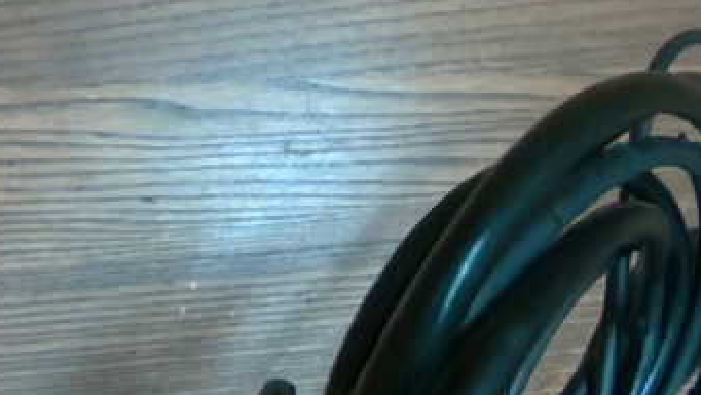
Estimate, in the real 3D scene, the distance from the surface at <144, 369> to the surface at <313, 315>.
Looks like 7.1 centimetres.
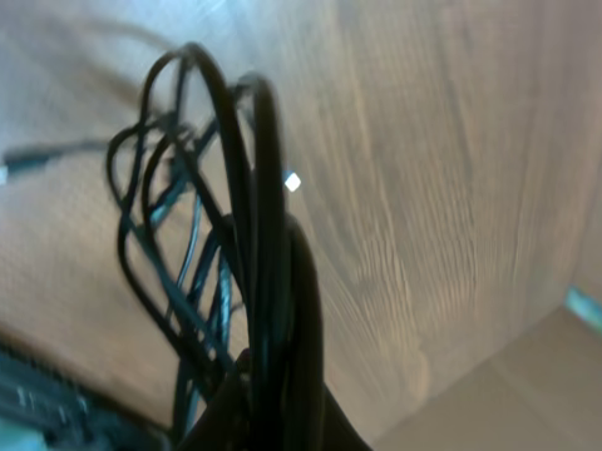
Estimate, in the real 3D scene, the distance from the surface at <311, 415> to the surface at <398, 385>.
Looks like 77.6 centimetres.
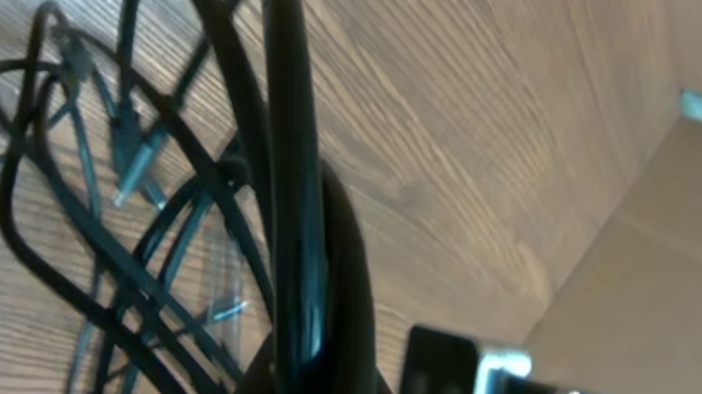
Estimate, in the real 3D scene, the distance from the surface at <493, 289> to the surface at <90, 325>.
Looks like 55.9 centimetres.
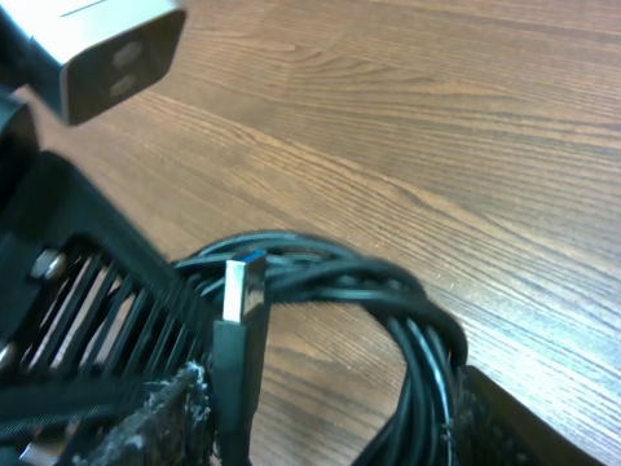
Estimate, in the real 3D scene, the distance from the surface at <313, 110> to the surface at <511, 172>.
Looks like 21.5 centimetres.
